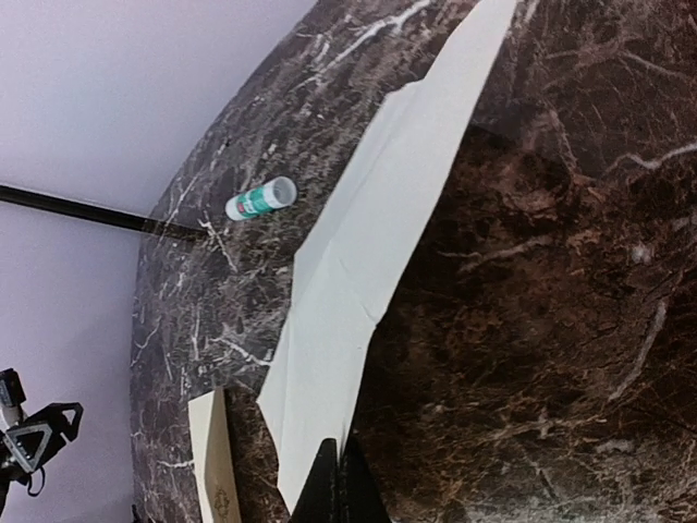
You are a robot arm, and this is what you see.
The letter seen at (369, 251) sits 8.3 in from the camera.
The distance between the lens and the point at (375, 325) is 8.0 in.
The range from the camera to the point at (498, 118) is 6.5 in.
